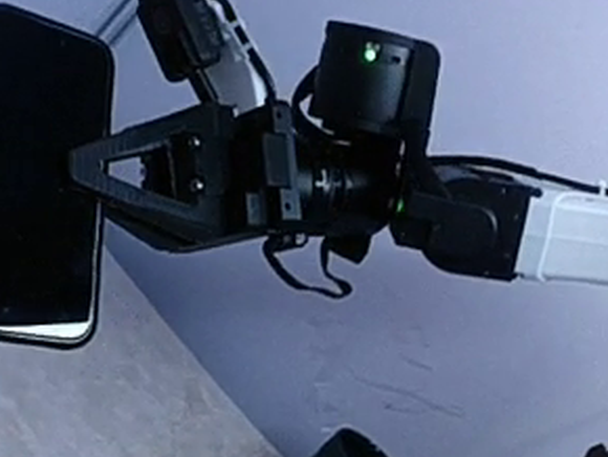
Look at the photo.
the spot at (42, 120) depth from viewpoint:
31 centimeters
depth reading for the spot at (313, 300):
82 centimeters
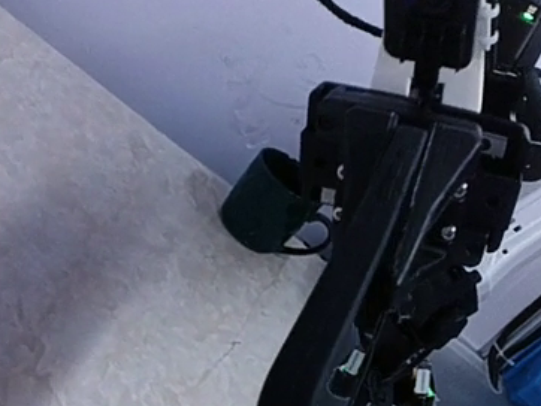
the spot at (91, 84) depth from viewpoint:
62 centimeters
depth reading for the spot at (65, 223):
42 centimeters
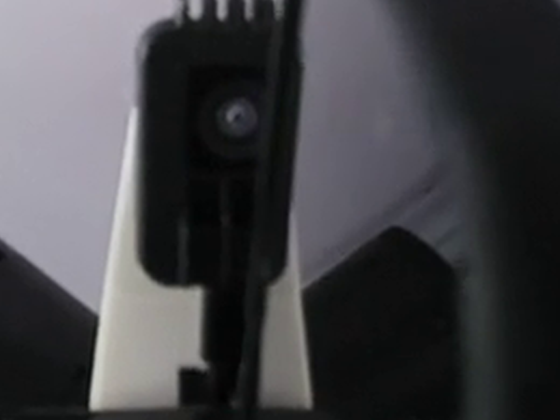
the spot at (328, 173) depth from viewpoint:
77 centimeters
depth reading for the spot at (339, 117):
76 centimeters
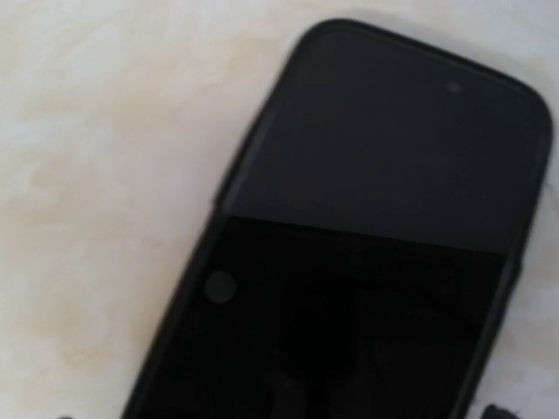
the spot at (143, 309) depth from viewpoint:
12 centimeters
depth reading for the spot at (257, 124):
12 centimeters
